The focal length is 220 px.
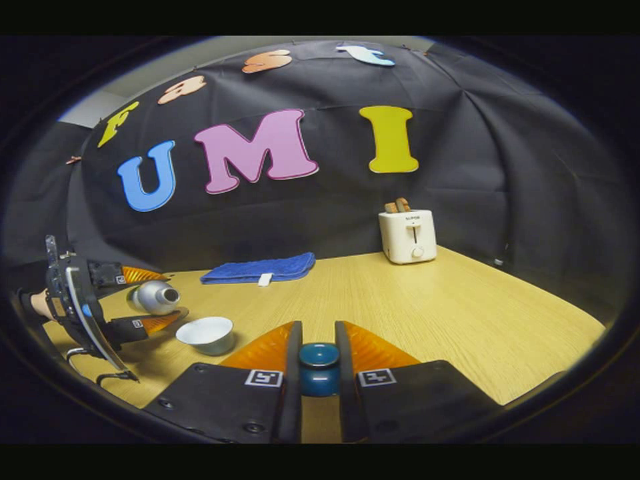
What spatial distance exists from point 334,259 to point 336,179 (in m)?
0.294

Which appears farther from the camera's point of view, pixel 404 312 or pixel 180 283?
pixel 180 283

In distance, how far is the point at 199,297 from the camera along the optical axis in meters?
0.478

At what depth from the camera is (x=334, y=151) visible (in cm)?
55.8

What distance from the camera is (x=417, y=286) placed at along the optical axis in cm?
37.5

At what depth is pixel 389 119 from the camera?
50.0 cm

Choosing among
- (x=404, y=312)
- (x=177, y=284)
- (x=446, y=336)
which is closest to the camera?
(x=446, y=336)

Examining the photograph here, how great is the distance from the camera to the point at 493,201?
55.0 cm

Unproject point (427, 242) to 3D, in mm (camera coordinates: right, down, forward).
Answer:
(269, 5, 484)

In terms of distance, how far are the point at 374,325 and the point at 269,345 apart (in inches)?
8.34

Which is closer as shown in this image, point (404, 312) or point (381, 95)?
point (404, 312)

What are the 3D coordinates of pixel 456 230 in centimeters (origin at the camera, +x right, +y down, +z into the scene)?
(46.3, -4.1, 61.1)

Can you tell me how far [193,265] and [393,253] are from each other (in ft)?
2.409

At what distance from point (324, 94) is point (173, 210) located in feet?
2.185

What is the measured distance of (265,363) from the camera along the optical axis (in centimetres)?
8.3

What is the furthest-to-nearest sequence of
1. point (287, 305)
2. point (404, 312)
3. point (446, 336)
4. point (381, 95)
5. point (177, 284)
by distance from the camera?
point (177, 284), point (381, 95), point (287, 305), point (404, 312), point (446, 336)

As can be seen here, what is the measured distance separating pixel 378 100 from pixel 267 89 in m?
0.330

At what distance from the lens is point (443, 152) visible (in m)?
0.526

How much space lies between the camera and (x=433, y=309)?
27.7 cm

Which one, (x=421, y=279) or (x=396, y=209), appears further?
(x=396, y=209)

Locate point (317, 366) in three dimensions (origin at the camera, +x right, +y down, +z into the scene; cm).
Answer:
(-0.1, 7.1, 8.7)

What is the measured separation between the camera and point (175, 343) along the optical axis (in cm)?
24.7

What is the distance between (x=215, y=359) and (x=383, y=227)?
0.555 meters
